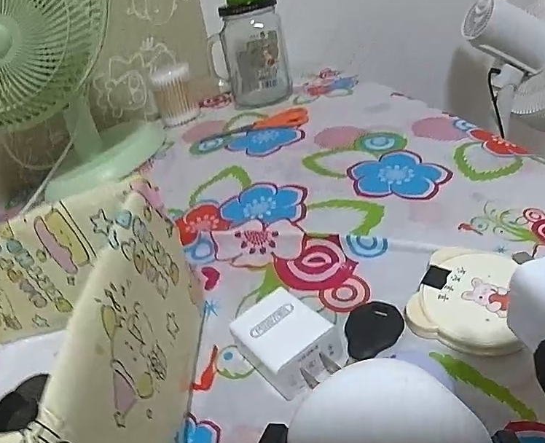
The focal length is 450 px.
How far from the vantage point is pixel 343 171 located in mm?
378

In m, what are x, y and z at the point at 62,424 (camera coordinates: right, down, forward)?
(-0.069, 0.057, 0.119)

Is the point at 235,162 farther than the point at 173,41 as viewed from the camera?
No

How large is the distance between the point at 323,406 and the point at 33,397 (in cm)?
21.8

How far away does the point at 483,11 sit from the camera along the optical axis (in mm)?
623

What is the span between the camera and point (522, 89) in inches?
26.80

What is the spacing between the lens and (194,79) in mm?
595

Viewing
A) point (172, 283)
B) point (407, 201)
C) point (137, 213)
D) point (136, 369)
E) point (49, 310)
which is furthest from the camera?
point (407, 201)

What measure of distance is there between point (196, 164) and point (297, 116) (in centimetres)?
12.8

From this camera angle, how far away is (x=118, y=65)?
23.72 inches

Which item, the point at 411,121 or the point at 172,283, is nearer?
the point at 172,283

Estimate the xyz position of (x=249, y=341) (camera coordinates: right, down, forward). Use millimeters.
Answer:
(-12, 58, 217)

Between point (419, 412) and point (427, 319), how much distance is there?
0.138m

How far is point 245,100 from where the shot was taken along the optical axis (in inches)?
22.14

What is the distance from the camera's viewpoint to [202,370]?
24.0cm

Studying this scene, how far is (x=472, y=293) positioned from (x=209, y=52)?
556mm

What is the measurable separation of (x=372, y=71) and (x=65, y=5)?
551mm

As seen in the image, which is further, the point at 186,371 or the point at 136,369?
the point at 186,371

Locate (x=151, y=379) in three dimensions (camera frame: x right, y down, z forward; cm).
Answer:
(-5.5, 6.5, 18.4)

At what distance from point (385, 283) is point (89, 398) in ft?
0.589

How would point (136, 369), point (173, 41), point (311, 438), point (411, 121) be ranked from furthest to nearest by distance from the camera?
point (173, 41) > point (411, 121) > point (136, 369) > point (311, 438)

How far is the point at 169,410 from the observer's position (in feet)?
0.629

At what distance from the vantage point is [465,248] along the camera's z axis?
267 mm
